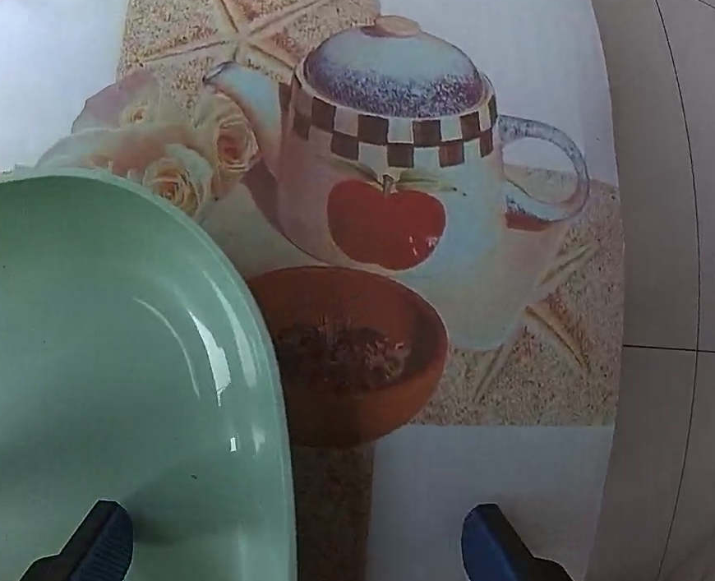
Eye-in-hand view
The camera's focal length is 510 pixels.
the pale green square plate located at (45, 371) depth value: 12.4 cm
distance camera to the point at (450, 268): 14.1 cm
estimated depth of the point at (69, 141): 13.4 cm
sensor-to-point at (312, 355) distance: 13.7 cm
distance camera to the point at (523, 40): 14.7 cm
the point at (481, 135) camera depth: 14.4 cm
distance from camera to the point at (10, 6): 13.4 cm
